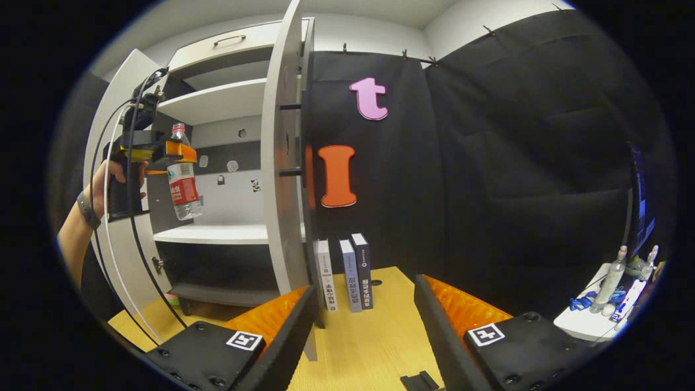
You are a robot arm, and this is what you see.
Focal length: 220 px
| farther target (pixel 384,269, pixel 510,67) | pixel 384,269 |
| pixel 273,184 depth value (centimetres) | 23.5 |
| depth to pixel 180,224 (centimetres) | 61.5 |
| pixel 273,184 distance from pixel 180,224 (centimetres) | 69.0 |
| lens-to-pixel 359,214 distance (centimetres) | 98.9 |
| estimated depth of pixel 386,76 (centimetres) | 99.5 |
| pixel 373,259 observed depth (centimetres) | 101.3 |
